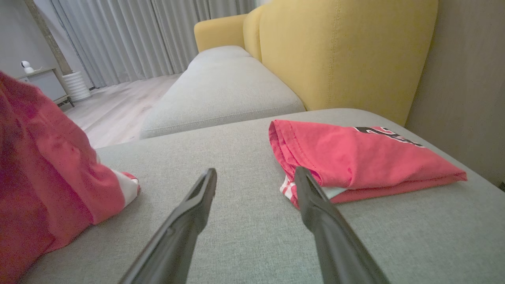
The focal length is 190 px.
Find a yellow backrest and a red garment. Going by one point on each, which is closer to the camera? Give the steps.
Yellow backrest: at (342, 47), depth ≈ 48.1 cm
Red garment: at (360, 159), depth ≈ 22.3 cm
Compare the depths: 22.3 < 48.1
Closer: red garment
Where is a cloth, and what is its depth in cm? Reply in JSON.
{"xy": [64, 192], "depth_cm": 19.6}
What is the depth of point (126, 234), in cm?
21.5
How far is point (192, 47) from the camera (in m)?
3.260
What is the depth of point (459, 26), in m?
0.430
